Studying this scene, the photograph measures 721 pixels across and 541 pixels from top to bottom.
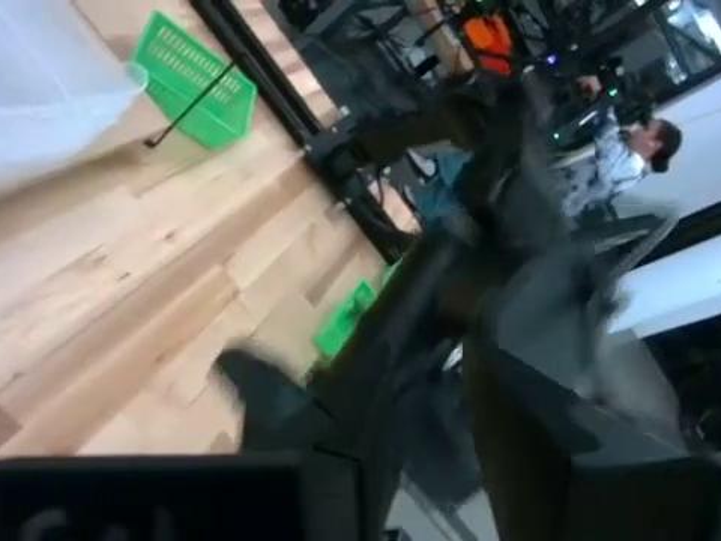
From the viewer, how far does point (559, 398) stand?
73mm

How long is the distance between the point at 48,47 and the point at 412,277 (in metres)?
0.446

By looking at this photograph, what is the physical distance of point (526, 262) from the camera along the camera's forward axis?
22.3 cm

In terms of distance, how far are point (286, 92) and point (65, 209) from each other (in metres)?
0.457

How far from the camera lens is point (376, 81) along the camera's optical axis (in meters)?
3.021

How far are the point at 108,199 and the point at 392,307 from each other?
0.395m

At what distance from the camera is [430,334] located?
265 mm

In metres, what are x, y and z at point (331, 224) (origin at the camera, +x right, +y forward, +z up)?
(-0.047, 0.809, 0.075)

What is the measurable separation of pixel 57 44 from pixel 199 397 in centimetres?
37.7

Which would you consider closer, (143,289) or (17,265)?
(17,265)

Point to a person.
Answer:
[630,155]

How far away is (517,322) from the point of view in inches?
8.11

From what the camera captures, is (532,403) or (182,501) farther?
(532,403)

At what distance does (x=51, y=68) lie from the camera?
473 mm

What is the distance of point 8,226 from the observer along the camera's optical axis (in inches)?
17.49

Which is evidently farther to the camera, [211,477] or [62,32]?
[62,32]

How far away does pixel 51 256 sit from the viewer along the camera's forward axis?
1.512 ft

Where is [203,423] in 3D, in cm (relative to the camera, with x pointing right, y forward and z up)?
(-16.0, 50.3, -15.6)
